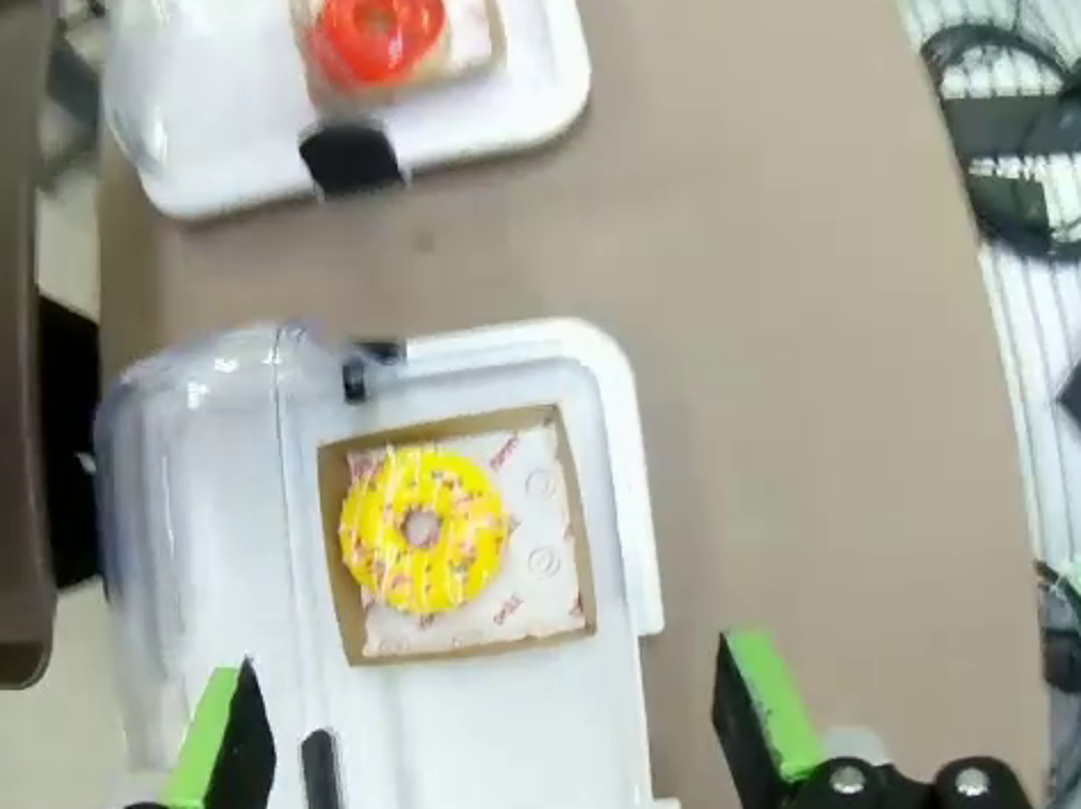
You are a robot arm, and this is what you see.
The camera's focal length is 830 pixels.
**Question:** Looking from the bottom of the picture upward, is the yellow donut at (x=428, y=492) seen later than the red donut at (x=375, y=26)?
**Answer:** No

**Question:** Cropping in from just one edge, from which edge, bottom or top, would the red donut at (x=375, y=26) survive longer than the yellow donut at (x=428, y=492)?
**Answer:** Bottom

